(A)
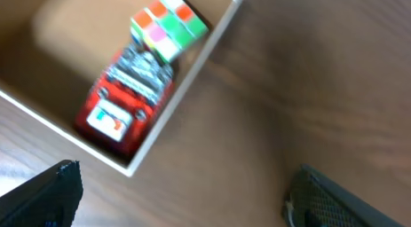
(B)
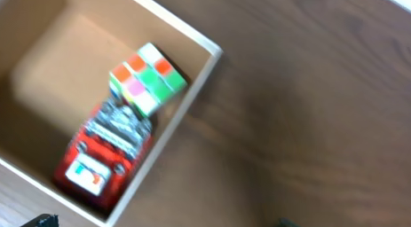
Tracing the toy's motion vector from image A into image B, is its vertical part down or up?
down
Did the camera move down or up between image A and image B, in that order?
up
